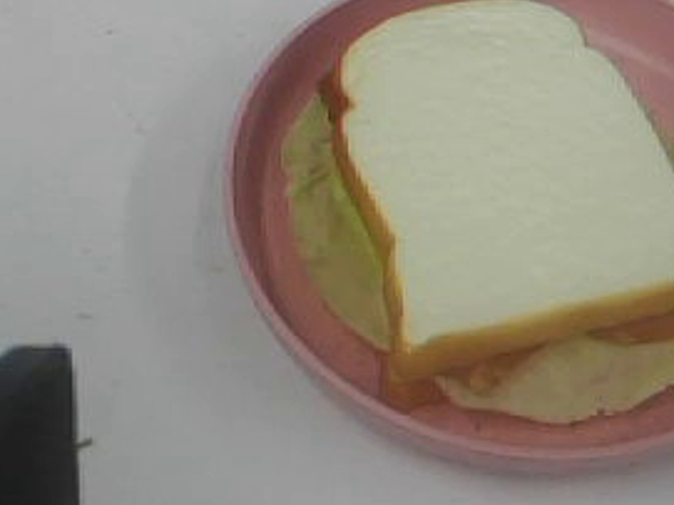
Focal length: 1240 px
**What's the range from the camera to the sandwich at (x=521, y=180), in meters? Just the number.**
0.386

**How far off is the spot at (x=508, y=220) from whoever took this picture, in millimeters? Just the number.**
377

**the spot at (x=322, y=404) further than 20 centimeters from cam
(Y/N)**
Y

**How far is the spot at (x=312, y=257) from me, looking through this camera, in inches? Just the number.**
16.0

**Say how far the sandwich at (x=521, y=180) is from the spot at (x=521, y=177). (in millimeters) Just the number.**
1

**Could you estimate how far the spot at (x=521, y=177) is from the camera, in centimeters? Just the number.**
38.7

